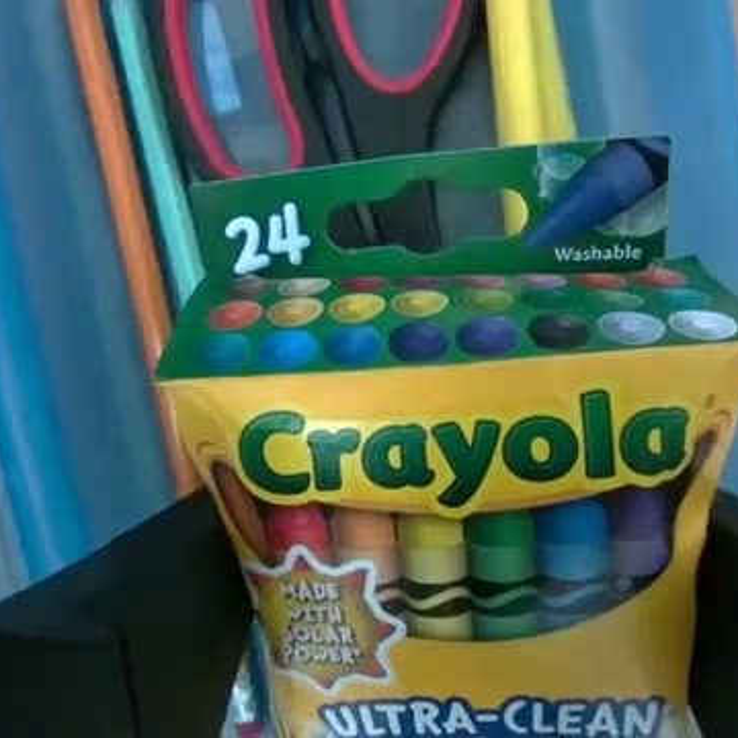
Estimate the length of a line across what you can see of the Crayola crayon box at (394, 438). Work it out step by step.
Actual span ~ 6.0 cm
Edge pixels: (183, 438), (730, 438)
Apparent span = 730 - 183 = 547 px
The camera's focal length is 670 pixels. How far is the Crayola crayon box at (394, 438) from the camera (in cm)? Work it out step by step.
Depth = focal length * actual span / apparent span = 670 * 6.0 / 547 = 7.3 cm
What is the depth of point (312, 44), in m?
0.139
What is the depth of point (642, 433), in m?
0.070
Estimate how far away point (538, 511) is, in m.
0.072
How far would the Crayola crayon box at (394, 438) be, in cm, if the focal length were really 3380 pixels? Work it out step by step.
Depth = focal length * actual span / apparent span = 3380 * 6.0 / 547 = 37.1 cm
